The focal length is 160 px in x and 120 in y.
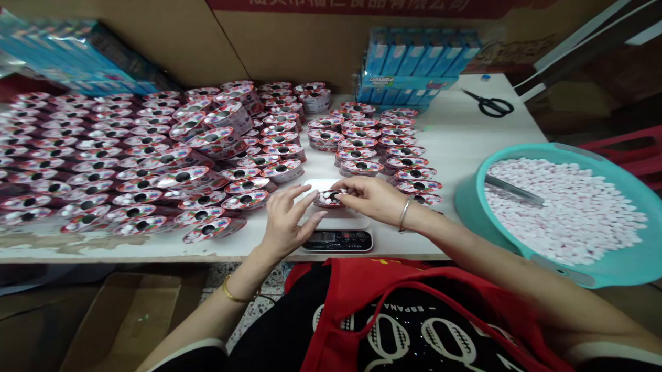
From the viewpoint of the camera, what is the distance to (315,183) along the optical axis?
1.218ft

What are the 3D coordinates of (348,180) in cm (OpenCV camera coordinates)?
(2.5, -1.0, 23.4)

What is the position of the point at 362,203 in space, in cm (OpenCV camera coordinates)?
(4.0, 3.1, 21.1)

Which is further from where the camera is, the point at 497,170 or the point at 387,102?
the point at 387,102

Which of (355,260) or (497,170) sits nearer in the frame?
(355,260)

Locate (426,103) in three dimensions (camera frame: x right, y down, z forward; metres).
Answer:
(0.262, -0.300, 0.454)

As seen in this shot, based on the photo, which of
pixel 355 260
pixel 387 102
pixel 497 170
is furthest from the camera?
pixel 387 102

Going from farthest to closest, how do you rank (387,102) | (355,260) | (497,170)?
(387,102) > (497,170) > (355,260)

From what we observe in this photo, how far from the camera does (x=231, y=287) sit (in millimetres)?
230

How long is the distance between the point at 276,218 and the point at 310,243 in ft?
0.45

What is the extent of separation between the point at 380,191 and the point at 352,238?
191mm

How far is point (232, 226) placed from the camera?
32.1 centimetres

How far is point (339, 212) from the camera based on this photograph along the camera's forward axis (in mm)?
340

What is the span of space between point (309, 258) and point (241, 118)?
41.7 cm

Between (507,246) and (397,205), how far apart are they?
0.24 metres

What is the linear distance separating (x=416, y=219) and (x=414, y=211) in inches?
0.47

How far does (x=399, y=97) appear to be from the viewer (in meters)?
0.44

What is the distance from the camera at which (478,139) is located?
0.47 meters

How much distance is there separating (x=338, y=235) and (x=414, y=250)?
0.555 ft

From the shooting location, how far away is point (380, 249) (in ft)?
1.16

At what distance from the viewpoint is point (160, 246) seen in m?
0.35

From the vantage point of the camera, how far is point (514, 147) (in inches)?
12.92
